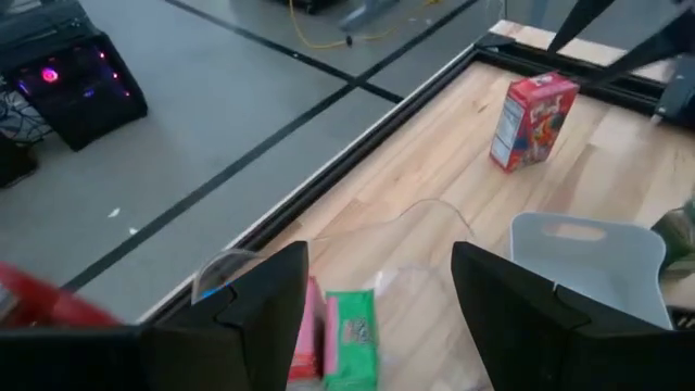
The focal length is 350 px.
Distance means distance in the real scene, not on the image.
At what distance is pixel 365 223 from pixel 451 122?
0.245 meters

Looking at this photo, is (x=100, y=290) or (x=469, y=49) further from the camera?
(x=100, y=290)

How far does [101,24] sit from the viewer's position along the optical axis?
9.688 ft

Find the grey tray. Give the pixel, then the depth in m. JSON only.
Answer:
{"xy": [586, 255], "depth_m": 0.375}

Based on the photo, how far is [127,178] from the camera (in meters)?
1.768

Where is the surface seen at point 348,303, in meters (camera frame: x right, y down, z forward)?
(-0.002, 0.078, 0.262)

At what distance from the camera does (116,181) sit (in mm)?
1762

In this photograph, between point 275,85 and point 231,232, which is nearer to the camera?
point 231,232

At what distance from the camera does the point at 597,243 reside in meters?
0.360

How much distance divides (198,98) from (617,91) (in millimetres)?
2174

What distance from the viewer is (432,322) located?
0.377 metres

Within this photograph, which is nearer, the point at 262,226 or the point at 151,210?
the point at 262,226

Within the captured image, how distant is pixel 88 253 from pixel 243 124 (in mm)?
973

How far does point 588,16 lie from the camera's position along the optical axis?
0.273m

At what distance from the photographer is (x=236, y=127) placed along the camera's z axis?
1.978 metres

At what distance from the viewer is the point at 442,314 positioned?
38.1 cm

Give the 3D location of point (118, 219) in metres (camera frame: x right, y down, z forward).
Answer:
(-1.061, 0.098, 1.599)

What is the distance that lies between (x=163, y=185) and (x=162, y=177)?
0.188ft
